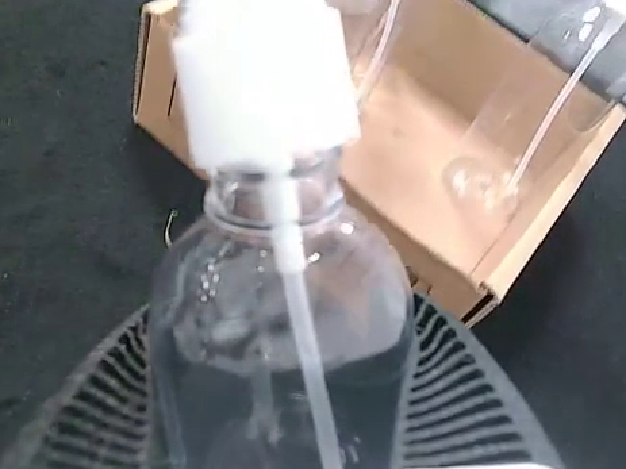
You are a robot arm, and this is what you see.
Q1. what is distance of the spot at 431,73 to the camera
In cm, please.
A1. ~30.8 cm.

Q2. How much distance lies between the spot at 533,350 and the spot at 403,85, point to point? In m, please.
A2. ~0.147 m.

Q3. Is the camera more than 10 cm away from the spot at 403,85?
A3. Yep.

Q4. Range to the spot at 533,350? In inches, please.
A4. ~9.5 in.

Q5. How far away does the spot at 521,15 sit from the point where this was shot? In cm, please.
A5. ~45.7 cm.

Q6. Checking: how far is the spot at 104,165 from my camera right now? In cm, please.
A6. ~22.7 cm.

